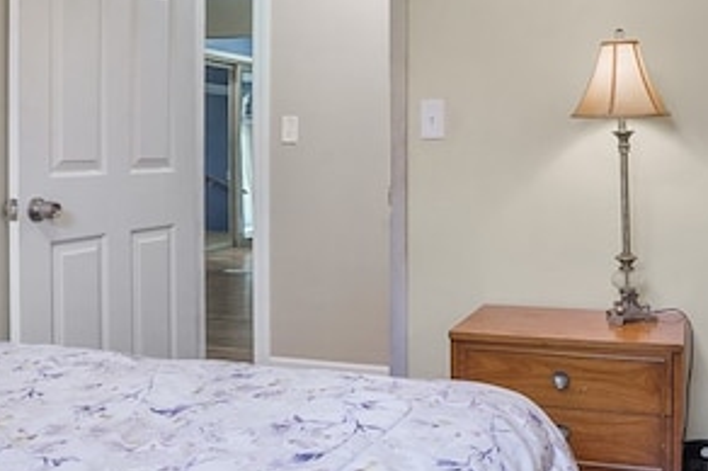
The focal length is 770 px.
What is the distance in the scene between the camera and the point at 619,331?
81.4 inches

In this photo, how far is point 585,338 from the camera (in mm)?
2007

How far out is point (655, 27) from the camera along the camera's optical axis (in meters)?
2.19

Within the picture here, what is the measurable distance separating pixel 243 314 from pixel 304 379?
13.2 feet

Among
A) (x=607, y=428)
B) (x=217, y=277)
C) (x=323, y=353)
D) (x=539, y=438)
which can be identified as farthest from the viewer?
(x=217, y=277)

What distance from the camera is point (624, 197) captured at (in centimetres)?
213

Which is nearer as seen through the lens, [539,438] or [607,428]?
[539,438]

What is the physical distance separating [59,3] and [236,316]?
10.5 feet

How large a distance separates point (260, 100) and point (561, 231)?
1917 millimetres

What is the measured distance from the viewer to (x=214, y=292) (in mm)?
5979

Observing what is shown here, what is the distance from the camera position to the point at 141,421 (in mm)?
1182

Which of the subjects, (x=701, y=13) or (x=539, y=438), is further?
(x=701, y=13)

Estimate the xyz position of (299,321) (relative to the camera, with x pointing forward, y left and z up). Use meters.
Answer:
(3.84, 0.24, -0.40)

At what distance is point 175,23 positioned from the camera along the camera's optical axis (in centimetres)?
271

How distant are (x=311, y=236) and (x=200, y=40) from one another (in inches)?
48.1

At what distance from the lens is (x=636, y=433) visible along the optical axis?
6.48ft

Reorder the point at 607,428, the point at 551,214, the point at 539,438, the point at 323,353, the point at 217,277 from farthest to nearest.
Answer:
the point at 217,277 > the point at 323,353 > the point at 551,214 > the point at 607,428 > the point at 539,438

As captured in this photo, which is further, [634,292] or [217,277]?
[217,277]

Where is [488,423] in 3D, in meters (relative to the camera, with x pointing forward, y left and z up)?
(1.14, -0.20, -0.27)

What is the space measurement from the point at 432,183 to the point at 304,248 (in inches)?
54.9

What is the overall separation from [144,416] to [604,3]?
1.77 m

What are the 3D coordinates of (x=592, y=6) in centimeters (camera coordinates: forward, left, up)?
(225, -74, 71)

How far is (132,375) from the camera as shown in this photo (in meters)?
1.42
